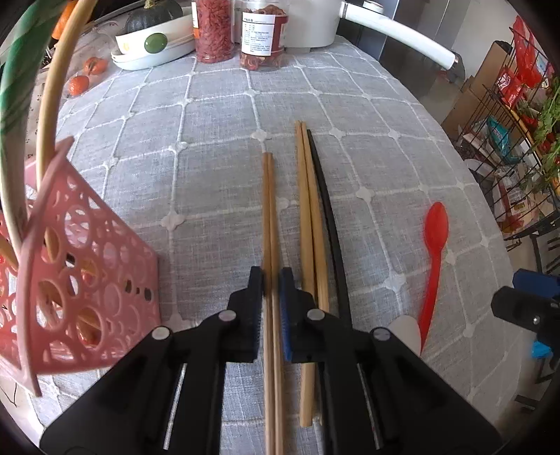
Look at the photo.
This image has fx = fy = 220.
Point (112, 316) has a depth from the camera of 6.2 cm.
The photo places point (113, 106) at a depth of 19.1 cm.
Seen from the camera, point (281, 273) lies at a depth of 10.9 cm.
